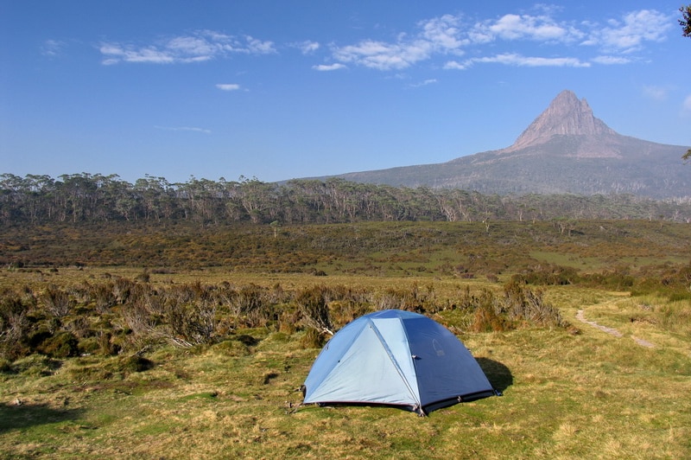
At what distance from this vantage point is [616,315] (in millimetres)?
16656

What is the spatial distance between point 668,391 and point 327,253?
5685 cm

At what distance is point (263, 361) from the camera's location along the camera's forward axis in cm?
1195

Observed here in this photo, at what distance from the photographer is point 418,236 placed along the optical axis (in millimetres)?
75250

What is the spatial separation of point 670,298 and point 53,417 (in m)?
18.2

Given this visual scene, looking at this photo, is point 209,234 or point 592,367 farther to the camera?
point 209,234

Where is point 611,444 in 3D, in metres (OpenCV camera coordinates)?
(3.23, 2.60, 6.02)

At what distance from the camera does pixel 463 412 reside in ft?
25.3

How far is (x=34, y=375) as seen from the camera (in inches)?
414

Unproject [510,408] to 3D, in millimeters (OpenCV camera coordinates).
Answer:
(2607, 2826, 7859)

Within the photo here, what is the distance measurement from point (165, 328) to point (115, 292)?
10.6 metres

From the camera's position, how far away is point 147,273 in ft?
133

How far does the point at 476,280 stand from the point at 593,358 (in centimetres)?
3163

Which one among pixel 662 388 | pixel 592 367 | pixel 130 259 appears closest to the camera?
pixel 662 388

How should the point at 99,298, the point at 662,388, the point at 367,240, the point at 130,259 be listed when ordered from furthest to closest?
the point at 367,240 > the point at 130,259 > the point at 99,298 > the point at 662,388

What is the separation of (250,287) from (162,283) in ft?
31.0

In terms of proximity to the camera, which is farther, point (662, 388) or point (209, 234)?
point (209, 234)

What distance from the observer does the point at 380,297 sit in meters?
22.4

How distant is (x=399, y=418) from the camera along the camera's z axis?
24.4ft

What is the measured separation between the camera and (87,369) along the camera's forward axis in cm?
1068

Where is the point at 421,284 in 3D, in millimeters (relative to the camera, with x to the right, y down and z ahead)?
(5510, 3998, 36156)

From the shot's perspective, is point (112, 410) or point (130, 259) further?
point (130, 259)

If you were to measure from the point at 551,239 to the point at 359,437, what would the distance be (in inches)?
2984
